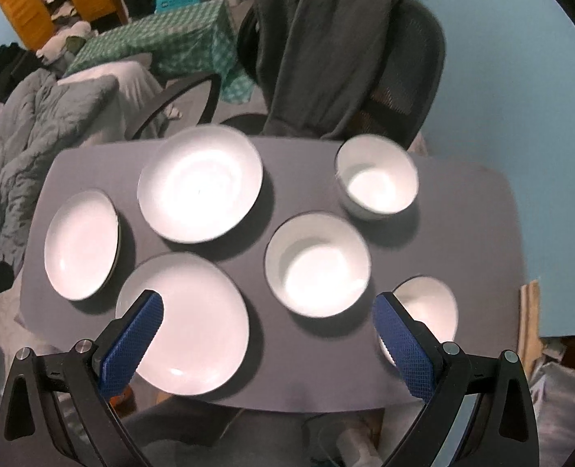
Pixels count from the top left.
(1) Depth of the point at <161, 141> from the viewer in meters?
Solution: 0.352 m
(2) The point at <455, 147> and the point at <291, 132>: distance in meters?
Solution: 0.448 m
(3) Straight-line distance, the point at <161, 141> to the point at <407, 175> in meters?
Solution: 0.373 m
